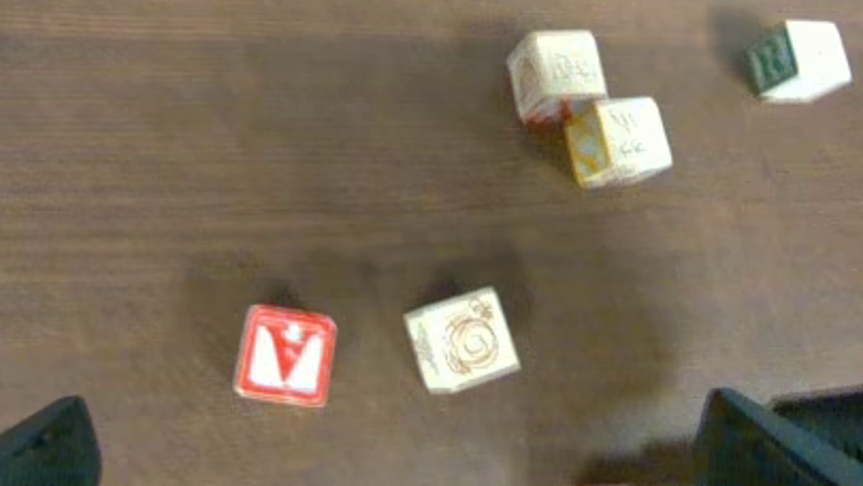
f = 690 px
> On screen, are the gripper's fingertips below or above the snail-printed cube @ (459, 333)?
below
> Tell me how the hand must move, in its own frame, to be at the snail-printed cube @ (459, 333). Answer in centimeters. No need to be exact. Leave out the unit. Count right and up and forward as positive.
2, -9, 14
